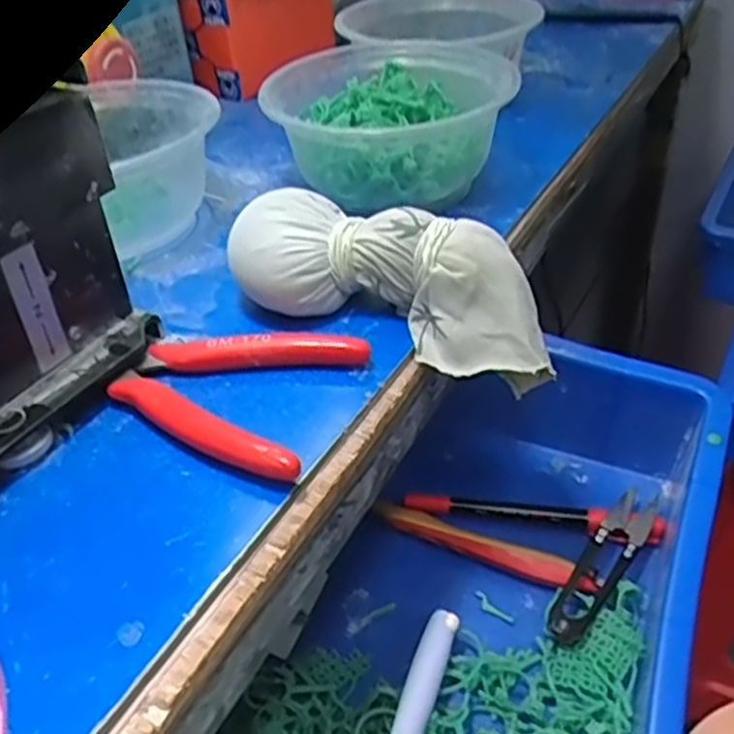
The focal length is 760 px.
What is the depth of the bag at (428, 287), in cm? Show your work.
Edge pixels: (228, 239), (547, 349)
Actual size ~ 14.6 cm
Apparent size = sqrt((547 - 228)**2 + (349 - 239)**2) = 337 px
Distance = focal length * actual size / apparent size = 760 * 14.6 / 337 = 32.9 cm
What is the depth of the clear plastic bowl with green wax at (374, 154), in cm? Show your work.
Edge pixels: (258, 96), (519, 91)
Actual size ~ 14.7 cm
Apparent size = sqrt((519 - 258)**2 + (96 - 91)**2) = 261 px
Distance = focal length * actual size / apparent size = 760 * 14.7 / 261 = 42.8 cm
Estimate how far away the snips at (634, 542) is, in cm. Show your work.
Edge pixels: (658, 495), (558, 643)
Actual size ~ 9.3 cm
Apparent size = sqrt((658 - 558)**2 + (643 - 495)**2) = 179 px
Distance = focal length * actual size / apparent size = 760 * 9.3 / 179 = 39.5 cm
